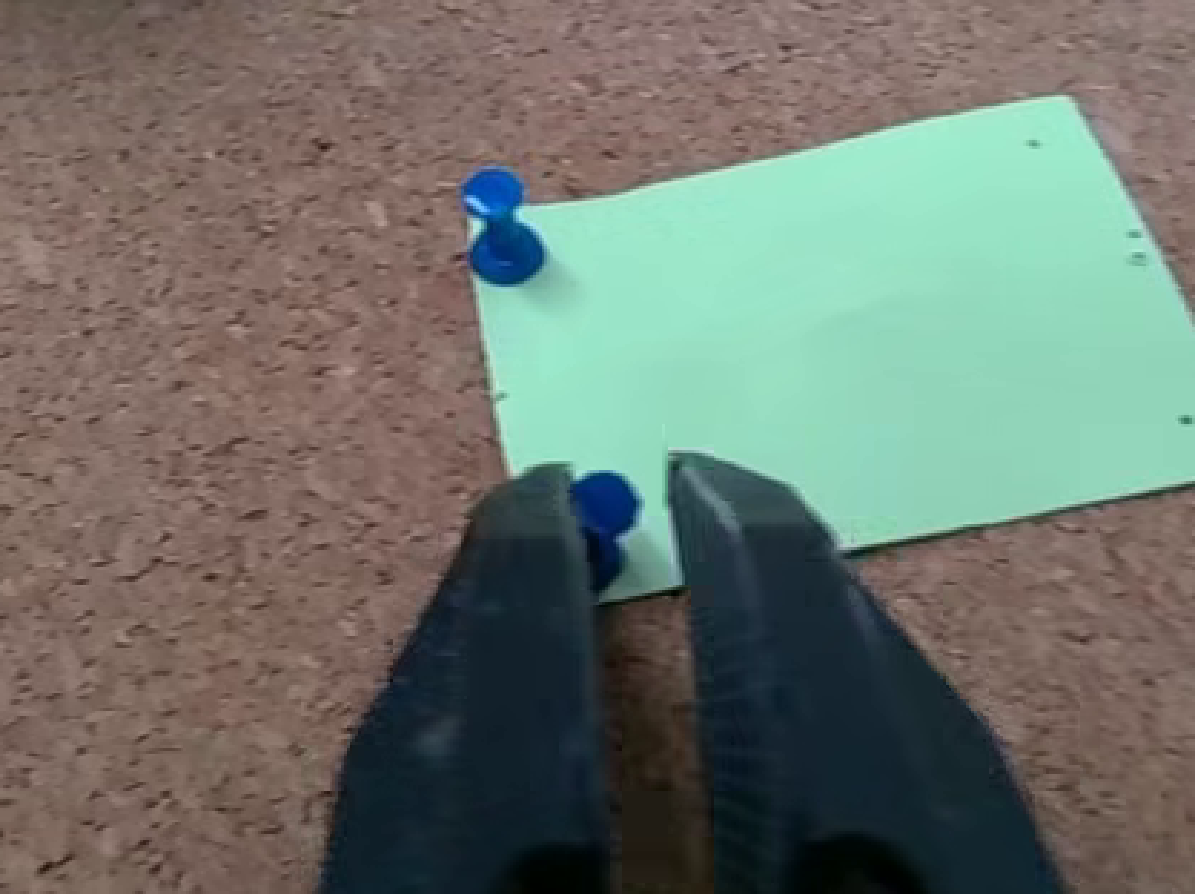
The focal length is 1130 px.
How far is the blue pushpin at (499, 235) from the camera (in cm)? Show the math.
Physical span ≈ 1.4 cm
Opposite edges: (478, 173), (516, 282)
Span in pixels = sqrt((516 - 478)^2 + (282 - 173)^2) = 115 px
Depth = focal length * physical span / span in pixels = 1130 * 1.4 / 115 = 13.8 cm
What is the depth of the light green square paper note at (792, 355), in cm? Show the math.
Physical span ≈ 8.0 cm
Opposite edges: (497, 416), (1171, 279)
Span in pixels = sqrt((1171 - 497)^2 + (416 - 279)^2) = 688 px
Depth = focal length * physical span / span in pixels = 1130 * 8.0 / 688 = 13.1 cm
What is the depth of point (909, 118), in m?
0.146
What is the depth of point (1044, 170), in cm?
14.0
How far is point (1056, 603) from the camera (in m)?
0.107
